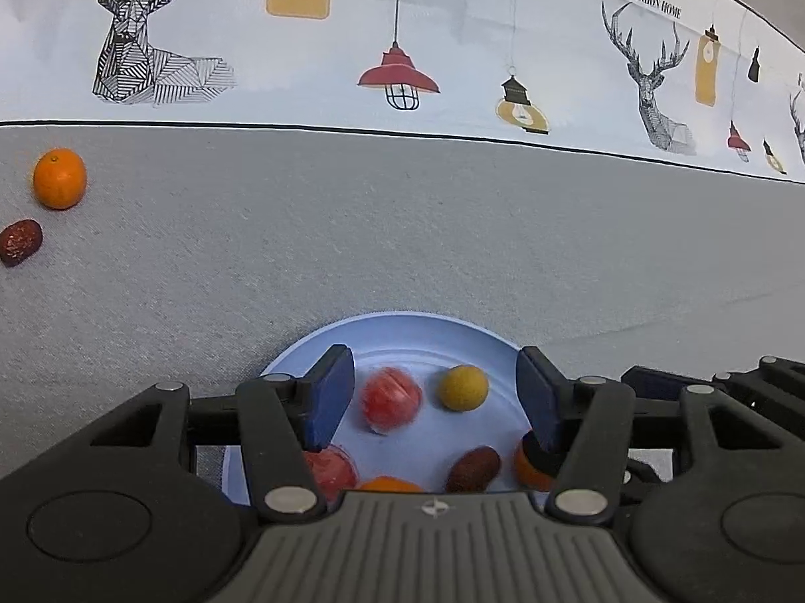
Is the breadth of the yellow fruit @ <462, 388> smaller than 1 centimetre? no
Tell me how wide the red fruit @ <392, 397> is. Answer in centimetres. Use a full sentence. The real width of the red fruit @ <392, 397> is roughly 3.1 centimetres.
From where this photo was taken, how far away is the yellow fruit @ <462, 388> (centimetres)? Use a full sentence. The yellow fruit @ <462, 388> appears at a camera distance of 25.7 centimetres.
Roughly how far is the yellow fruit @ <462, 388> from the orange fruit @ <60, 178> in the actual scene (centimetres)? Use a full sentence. The yellow fruit @ <462, 388> and the orange fruit @ <60, 178> sit about 26.8 centimetres from each other.
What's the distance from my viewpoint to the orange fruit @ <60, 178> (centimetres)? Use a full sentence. In camera coordinates, the orange fruit @ <60, 178> has a depth of 23.3 centimetres.
